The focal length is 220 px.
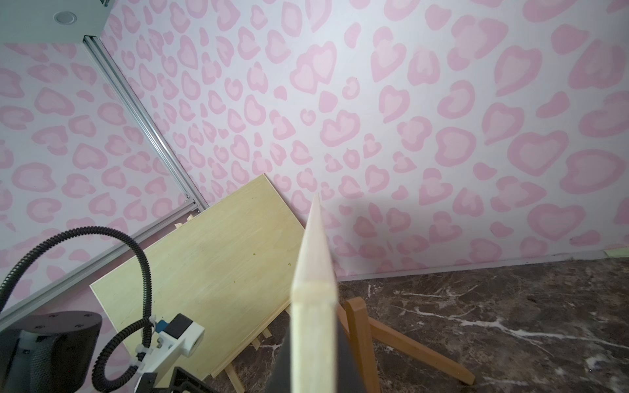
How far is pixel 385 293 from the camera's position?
525mm

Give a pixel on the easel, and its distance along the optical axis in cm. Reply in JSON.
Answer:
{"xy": [361, 334], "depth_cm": 16.4}

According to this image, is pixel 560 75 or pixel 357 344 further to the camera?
pixel 560 75

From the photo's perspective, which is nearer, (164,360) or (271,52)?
(164,360)

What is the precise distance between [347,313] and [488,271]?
1.400 feet

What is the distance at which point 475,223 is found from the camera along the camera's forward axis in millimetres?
458

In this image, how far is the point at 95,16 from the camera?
624 mm

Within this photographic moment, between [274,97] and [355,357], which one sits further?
[274,97]

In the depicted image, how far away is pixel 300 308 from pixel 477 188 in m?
0.490

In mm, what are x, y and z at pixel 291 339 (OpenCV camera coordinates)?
(-7, 42, 69)

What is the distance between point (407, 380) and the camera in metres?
0.354

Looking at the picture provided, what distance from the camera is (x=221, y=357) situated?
19.04 inches

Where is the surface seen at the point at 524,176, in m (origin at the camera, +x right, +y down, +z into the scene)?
(0.377, -0.035, 0.390)

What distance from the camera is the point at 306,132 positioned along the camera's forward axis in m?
0.541

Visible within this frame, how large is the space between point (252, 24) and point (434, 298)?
67.4 centimetres

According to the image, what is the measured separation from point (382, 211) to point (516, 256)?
27.5 cm

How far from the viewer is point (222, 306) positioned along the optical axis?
0.515m

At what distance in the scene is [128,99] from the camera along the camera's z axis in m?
0.718
